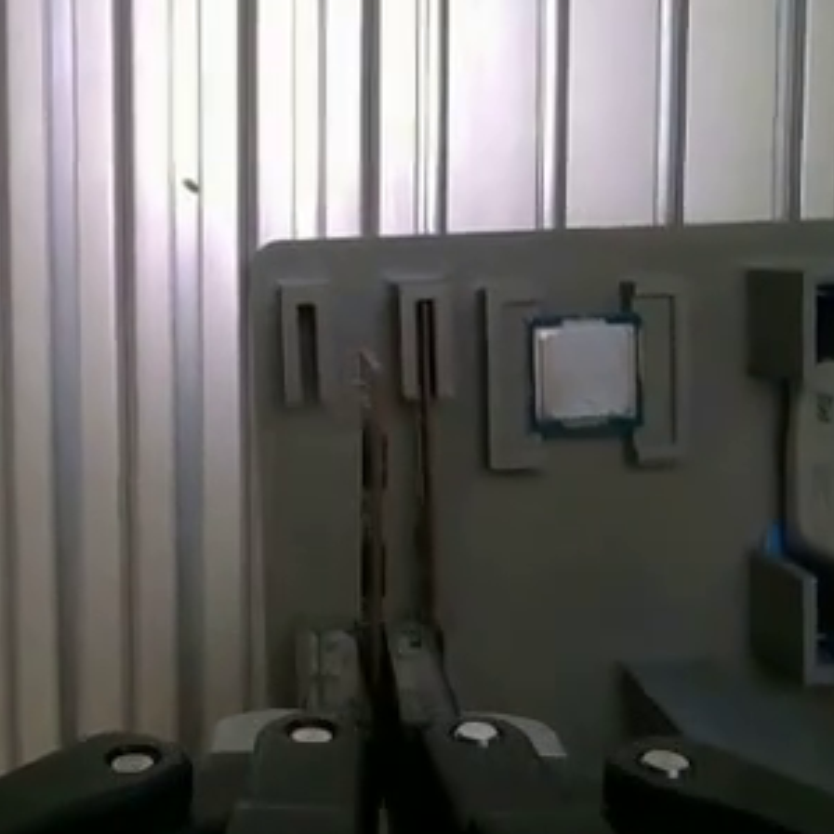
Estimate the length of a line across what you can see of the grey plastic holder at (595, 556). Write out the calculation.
True size ≈ 17.0 cm
Opposite edges: (566, 233), (584, 749)
Apparent size = √((584 − 566)² + (749 − 233)²) = 516 px
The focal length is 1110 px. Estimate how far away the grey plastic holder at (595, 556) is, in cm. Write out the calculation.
Distance = focal length × true size ÷ apparent size = 1110 × 17.0 ÷ 516 = 36.6 cm
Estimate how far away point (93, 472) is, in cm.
36.2
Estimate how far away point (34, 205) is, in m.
0.355
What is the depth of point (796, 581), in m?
0.330
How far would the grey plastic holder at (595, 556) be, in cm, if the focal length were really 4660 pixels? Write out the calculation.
Distance = focal length × true size ÷ apparent size = 4660 × 17.0 ÷ 516 = 153.5 cm
